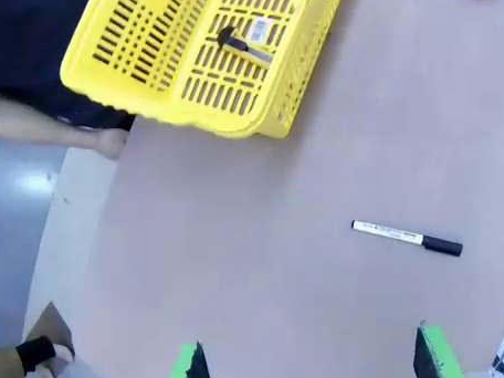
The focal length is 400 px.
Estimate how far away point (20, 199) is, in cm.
182.9
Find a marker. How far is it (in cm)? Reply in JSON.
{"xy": [436, 244], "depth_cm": 45.4}
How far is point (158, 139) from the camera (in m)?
0.561
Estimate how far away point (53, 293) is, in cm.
174.3
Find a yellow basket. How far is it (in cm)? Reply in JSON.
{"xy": [146, 56], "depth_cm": 47.2}
